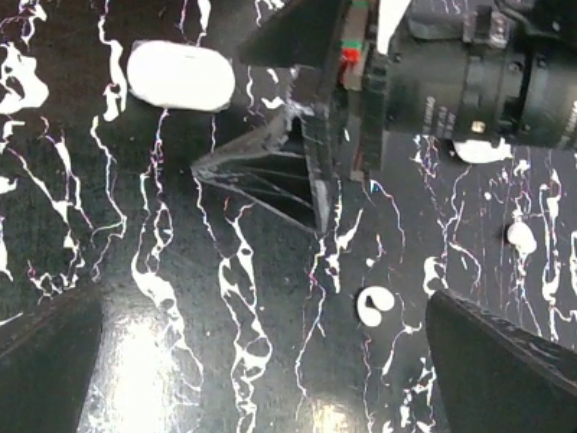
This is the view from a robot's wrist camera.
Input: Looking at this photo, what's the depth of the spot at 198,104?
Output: 35.3 centimeters
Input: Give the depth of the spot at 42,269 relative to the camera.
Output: 30.6 centimeters
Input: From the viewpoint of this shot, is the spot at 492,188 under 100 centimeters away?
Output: yes
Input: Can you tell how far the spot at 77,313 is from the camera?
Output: 12.8 centimeters
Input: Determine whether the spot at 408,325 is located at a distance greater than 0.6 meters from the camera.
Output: no
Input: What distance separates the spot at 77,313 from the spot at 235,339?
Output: 23.0 centimeters
